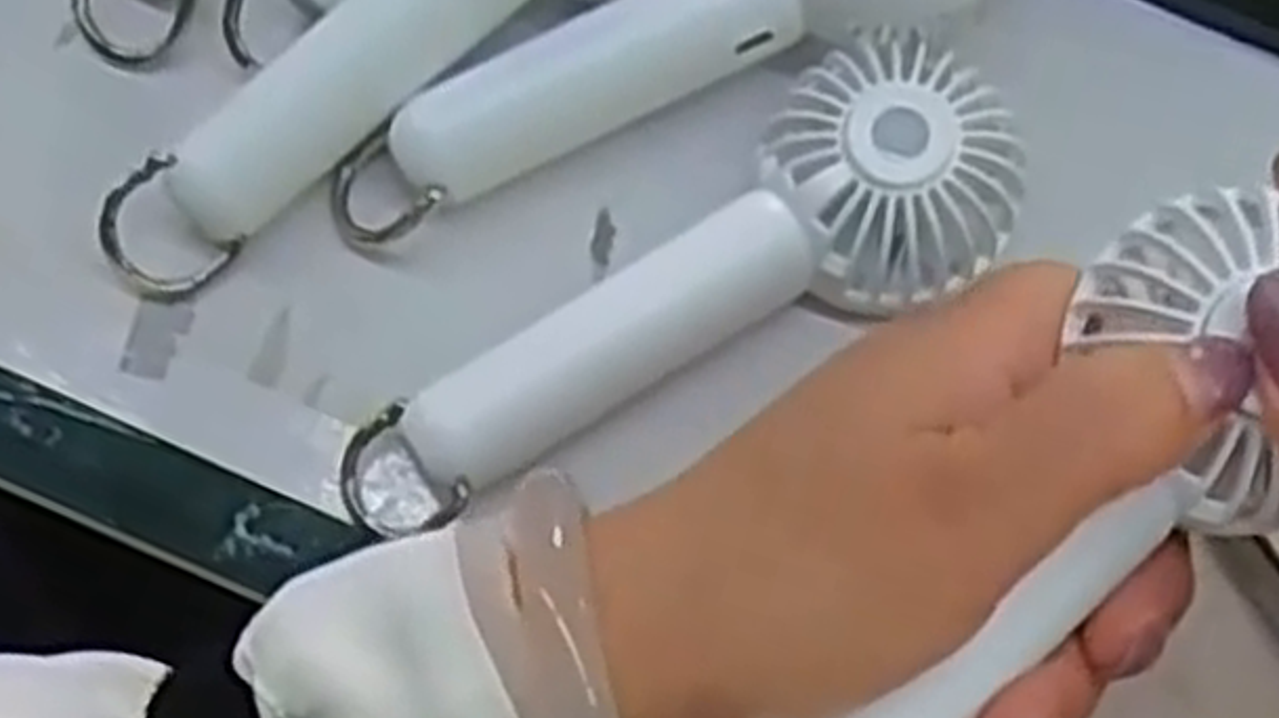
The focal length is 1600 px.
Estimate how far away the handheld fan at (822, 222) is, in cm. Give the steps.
Edge pixels: (380, 535), (964, 66)
Actual span ≈ 16.3 cm
Apparent span = √((964 - 380)² + (535 - 66)²) = 749 px
Depth = focal length × actual span / apparent span = 1600 × 16.3 / 749 = 34.8 cm
